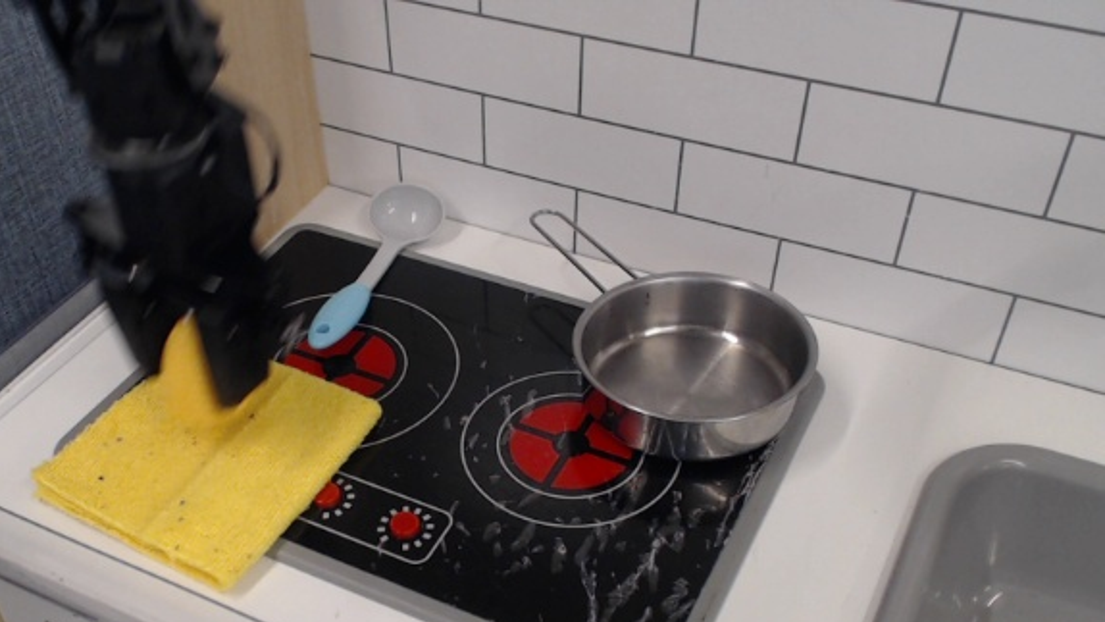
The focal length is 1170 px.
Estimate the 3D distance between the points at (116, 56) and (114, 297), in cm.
10.5
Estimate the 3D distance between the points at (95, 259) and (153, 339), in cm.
3.8
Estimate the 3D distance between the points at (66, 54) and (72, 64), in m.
0.005
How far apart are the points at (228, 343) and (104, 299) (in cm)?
6.0
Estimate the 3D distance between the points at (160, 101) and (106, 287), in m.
0.09
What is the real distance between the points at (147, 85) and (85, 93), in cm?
2.1
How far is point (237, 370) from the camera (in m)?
0.44
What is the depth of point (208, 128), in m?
0.41
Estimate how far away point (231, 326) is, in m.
0.43
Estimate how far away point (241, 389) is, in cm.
46.3
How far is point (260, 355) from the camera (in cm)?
46.2
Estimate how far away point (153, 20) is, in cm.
38.4
